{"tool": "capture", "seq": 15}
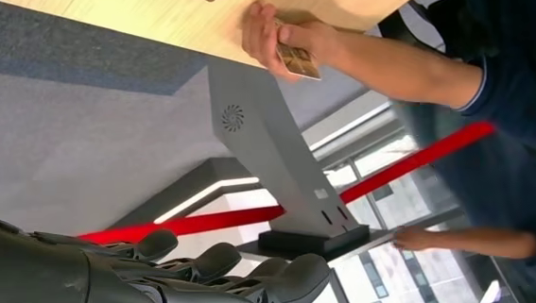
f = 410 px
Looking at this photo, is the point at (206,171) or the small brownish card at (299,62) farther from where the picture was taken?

The farther one is the point at (206,171).

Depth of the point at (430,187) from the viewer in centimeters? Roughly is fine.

378cm, roughly.

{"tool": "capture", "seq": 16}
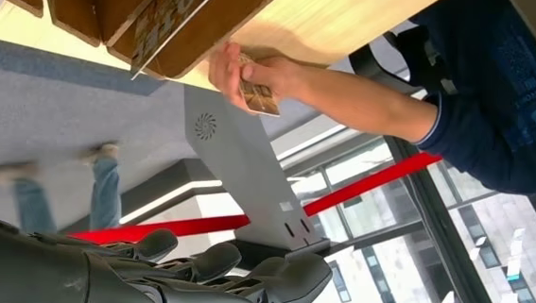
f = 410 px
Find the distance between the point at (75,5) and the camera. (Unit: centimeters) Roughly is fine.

The depth is 16cm.

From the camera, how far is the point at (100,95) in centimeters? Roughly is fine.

Depth: 197cm.

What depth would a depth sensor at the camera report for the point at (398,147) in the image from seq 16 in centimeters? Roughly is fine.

I'd say 368cm.

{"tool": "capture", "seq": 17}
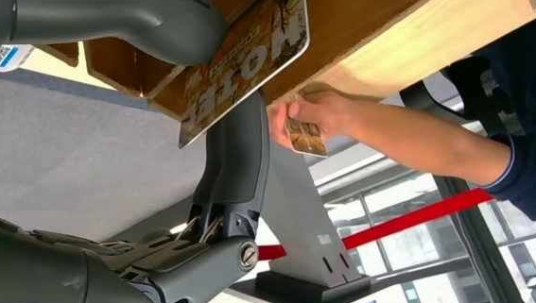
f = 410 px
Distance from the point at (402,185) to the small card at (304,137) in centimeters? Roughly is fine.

Around 414cm.

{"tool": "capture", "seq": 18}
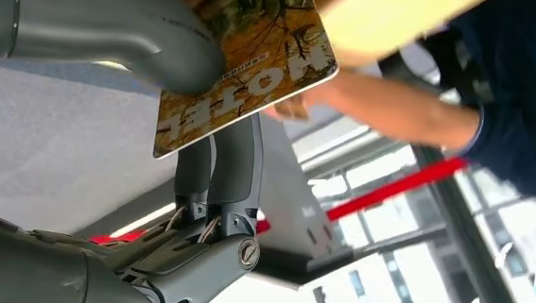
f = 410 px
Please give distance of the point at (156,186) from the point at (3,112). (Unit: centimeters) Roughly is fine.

205cm

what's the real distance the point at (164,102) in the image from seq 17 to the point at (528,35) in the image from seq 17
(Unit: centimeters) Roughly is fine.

Best guess: 77cm.

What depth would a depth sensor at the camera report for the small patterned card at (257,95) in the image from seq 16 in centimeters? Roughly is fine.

About 45cm.

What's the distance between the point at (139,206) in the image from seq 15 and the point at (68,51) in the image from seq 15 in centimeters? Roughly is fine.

I'd say 269cm.

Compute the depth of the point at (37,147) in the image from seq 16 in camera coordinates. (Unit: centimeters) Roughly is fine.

It's about 225cm away.

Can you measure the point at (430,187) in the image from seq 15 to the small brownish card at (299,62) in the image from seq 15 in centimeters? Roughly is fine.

I'd say 365cm.

